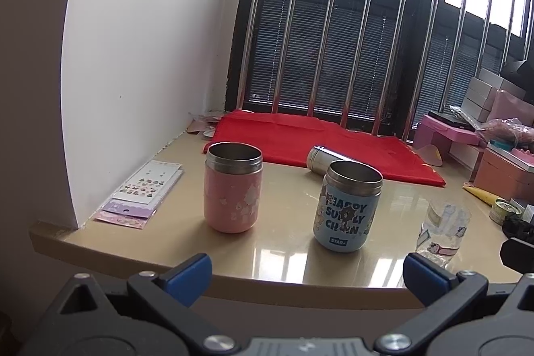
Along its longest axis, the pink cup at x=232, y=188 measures 13.4 centimetres.
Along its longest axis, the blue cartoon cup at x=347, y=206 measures 13.5 centimetres.
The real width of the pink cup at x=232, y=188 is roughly 7.9 centimetres.
